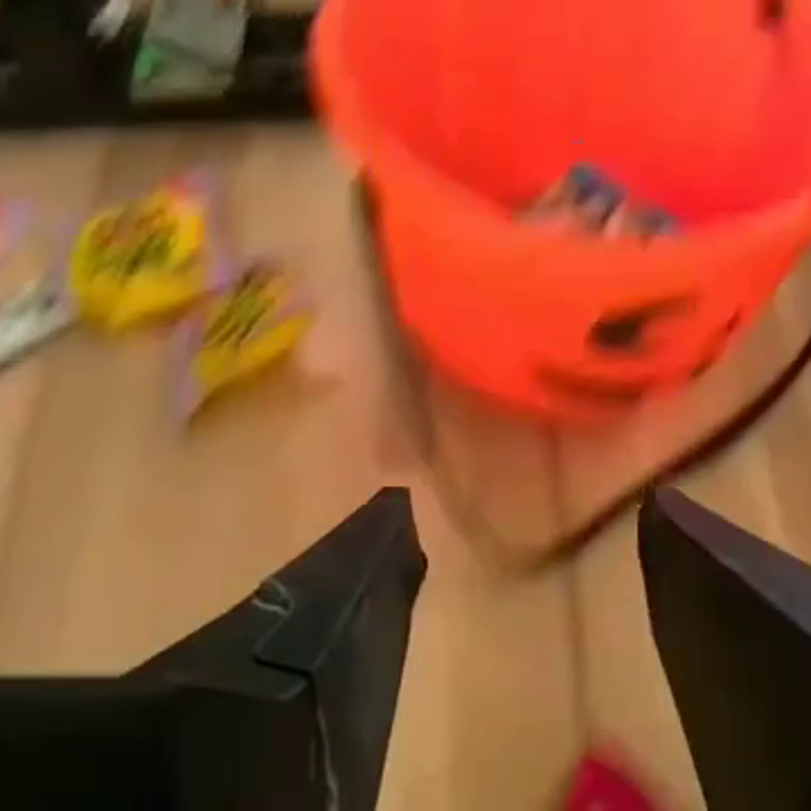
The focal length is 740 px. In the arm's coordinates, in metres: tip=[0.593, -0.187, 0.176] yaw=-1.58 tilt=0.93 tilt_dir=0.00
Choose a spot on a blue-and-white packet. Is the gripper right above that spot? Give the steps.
Blue-and-white packet: at (593, 206)
Where the gripper would land: (506, 717)
Error right in the picture ≈ 0.037 m
Error up in the picture ≈ 0.186 m
Picture right, in the arm's axes = (cos(yaw), sin(yaw)) = (cos(-1.58), sin(-1.58)) = (-0.009, -1.000)
Picture up, in the arm's axes = (-sin(yaw), cos(yaw)) = (1.000, -0.009)
Move = error right * picture right + error up * picture up = 0.037 * (-0.009, -1.000) + 0.186 * (1.000, -0.009) = (0.186, -0.039) m
Goal = tip + move = (0.593, -0.187) + (0.186, -0.039) = (0.779, -0.226) m
Length of the move = sqrt(0.186^2 + (-0.039)^2) = 0.190 m
Lined up (within 0.02 m)? 0.190 >= 0.02, so no
